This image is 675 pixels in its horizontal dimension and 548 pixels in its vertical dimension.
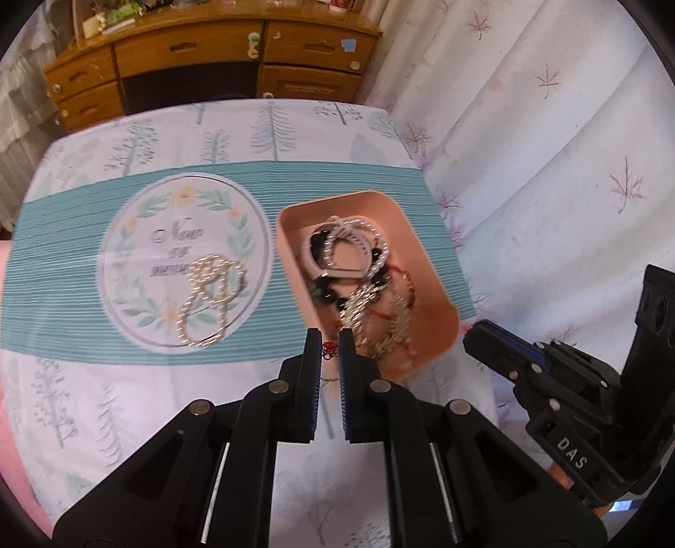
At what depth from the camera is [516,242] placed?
31.4 centimetres

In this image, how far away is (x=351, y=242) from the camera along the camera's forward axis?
259 mm

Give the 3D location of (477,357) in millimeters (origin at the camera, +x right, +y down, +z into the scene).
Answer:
(85, 53, 127)

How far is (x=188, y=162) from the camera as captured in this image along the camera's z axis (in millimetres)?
274

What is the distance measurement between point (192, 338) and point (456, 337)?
24.2cm

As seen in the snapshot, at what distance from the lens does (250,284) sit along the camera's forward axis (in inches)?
9.38

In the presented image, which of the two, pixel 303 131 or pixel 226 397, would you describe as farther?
pixel 303 131

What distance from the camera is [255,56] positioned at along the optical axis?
570 millimetres

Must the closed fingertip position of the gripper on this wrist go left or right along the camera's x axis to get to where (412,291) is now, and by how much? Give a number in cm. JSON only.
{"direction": "right", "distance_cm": 8.7}

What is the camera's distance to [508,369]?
10.8 centimetres

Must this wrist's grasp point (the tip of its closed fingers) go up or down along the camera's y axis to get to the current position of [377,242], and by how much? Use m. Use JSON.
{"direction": "up", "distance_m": 0.061}

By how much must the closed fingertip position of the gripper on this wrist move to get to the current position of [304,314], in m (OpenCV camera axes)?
(-0.023, 0.008, 0.096)

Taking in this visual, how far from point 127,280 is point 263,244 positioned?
154mm

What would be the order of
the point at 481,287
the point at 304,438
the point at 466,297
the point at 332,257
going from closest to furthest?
the point at 304,438 < the point at 332,257 < the point at 466,297 < the point at 481,287

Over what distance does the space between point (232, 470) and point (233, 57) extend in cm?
89.0

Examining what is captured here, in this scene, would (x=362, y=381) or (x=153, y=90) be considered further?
(x=153, y=90)

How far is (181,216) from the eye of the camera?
0.246 m

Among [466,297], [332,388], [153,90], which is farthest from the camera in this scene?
[153,90]

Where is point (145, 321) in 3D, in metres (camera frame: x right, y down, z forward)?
(-0.176, 0.053, 0.196)

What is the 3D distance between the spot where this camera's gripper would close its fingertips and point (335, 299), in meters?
0.110

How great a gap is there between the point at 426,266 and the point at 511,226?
0.651 feet

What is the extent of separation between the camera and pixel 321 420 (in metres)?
0.204

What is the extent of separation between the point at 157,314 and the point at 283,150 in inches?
9.83

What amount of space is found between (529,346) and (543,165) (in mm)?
306

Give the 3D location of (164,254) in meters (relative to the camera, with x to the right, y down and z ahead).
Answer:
(-0.170, -0.011, 0.226)

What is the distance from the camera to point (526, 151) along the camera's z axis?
0.287 m

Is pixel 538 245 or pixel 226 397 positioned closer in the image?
pixel 226 397
